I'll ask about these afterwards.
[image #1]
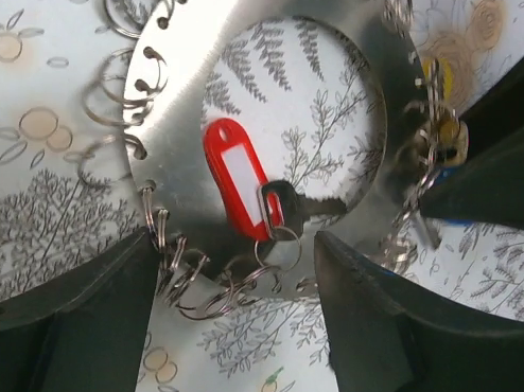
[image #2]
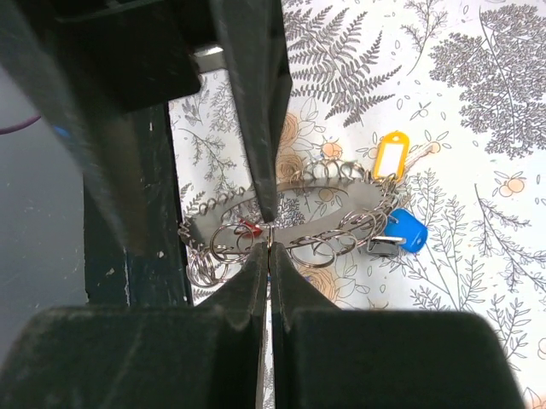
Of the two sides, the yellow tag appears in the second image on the right.
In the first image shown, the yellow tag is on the right.
